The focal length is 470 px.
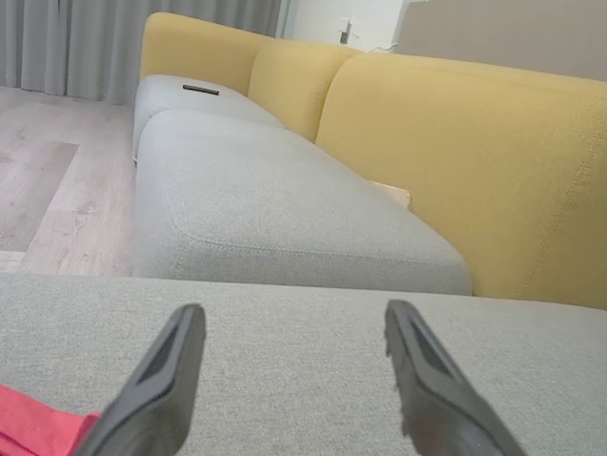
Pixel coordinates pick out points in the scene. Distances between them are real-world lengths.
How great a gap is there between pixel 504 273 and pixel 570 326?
0.282 metres

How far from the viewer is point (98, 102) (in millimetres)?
3386

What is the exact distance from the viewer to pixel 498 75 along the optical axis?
0.997 meters

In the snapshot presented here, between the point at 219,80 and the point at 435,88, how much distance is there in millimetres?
1941

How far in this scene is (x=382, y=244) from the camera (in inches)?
30.78

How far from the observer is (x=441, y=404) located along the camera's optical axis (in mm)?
75

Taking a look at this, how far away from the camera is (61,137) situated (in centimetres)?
227.8

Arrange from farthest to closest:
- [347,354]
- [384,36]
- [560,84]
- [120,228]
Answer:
[384,36] > [120,228] > [560,84] > [347,354]

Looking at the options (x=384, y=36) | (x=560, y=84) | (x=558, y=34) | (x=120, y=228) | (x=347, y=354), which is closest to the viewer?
(x=347, y=354)

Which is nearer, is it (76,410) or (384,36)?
(76,410)

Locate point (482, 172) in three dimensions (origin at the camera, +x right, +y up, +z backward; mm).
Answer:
(345, 106, -920)

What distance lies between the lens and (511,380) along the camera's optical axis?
390mm

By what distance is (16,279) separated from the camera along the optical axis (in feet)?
1.300

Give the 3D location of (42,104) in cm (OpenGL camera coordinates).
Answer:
(-164.6, 77.7, -295.3)

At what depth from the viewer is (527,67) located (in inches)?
50.33

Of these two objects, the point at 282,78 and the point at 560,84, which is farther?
the point at 282,78

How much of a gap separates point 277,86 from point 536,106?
61.31 inches

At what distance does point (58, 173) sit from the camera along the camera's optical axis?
1.788m

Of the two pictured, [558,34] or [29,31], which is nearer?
[558,34]

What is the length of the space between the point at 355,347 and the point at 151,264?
41.9 cm

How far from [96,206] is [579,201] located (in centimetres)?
138.9

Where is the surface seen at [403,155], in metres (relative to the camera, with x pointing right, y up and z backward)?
(0.249, 0.180, -1.197)
